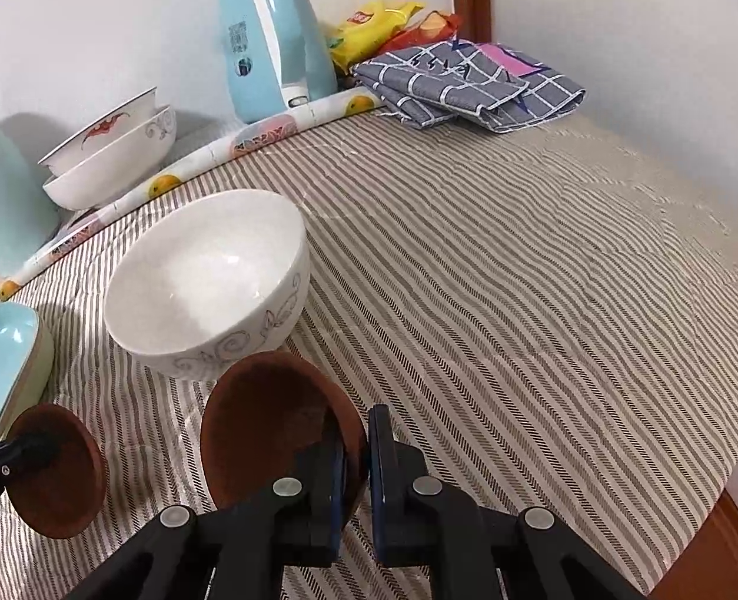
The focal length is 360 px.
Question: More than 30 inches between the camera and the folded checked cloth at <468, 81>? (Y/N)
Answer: N

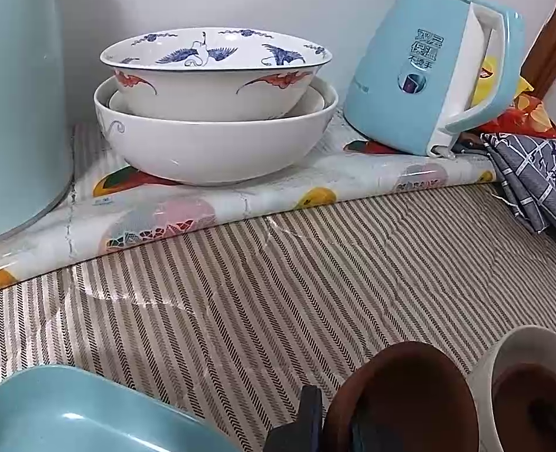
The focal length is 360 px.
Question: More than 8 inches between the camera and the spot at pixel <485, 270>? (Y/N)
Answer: Y

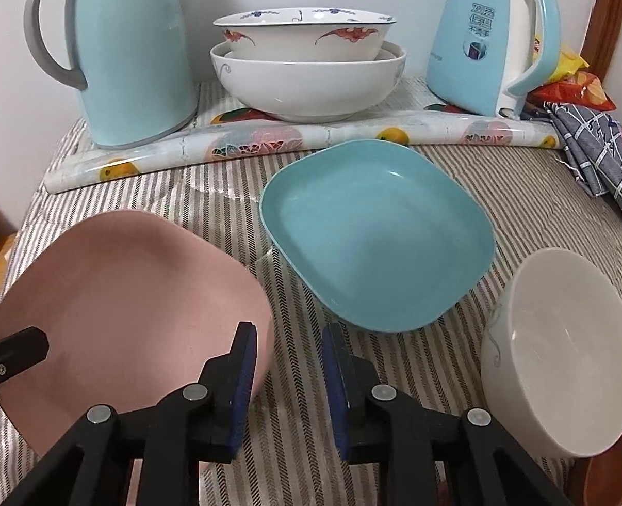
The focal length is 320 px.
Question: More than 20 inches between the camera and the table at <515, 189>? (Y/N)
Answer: N

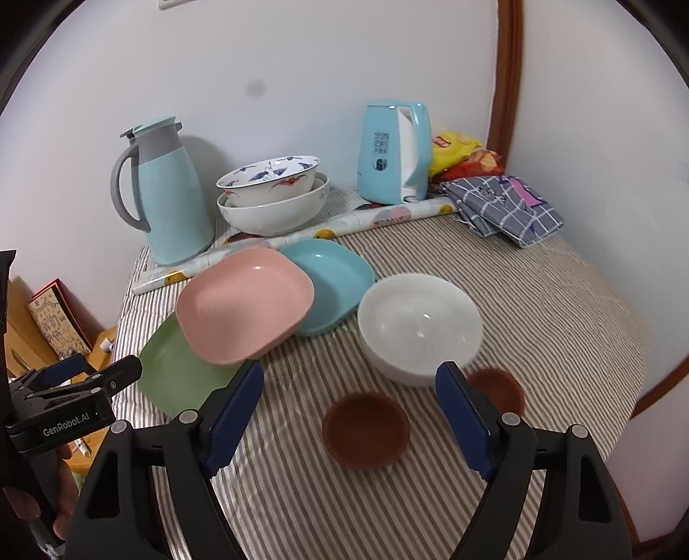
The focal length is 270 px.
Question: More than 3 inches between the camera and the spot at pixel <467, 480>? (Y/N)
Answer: Y

